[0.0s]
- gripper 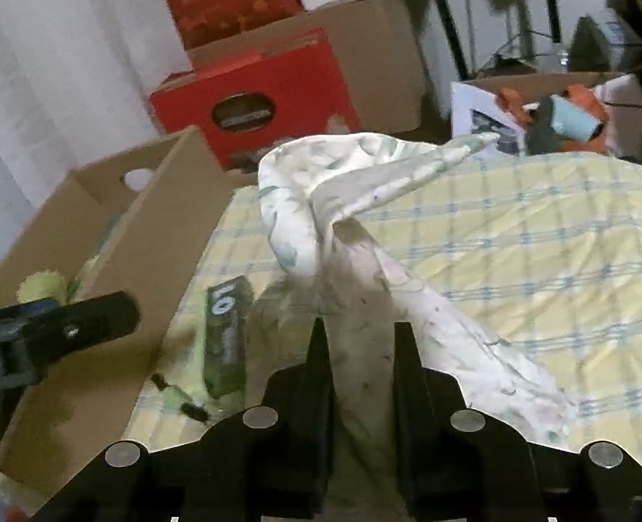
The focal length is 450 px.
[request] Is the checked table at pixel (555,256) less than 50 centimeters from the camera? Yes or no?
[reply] yes
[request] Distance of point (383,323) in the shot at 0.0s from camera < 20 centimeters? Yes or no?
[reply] yes
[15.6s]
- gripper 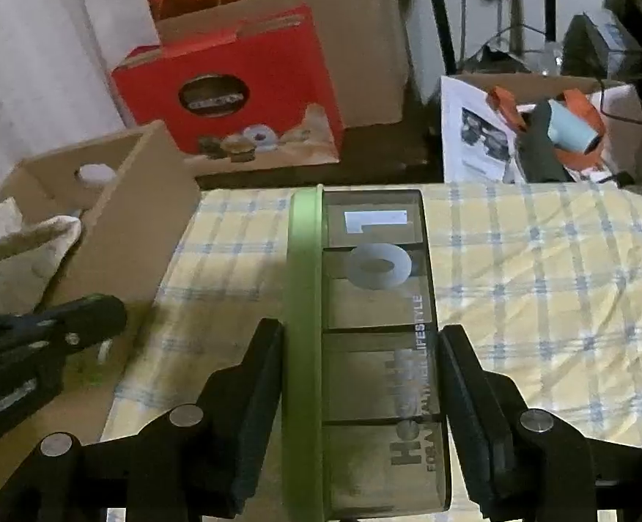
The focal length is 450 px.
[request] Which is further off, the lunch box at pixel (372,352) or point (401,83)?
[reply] point (401,83)
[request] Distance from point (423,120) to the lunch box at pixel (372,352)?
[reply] about 68.0 centimeters
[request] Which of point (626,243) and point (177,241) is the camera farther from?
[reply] point (177,241)
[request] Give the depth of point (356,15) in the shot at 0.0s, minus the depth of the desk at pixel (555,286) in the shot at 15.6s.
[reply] 35.9 centimeters
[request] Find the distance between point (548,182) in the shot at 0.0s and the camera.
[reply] about 33.9 centimeters
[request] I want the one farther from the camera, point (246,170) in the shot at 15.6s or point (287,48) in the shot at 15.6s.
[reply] point (246,170) in the shot at 15.6s
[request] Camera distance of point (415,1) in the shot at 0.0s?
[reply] about 90.8 centimeters
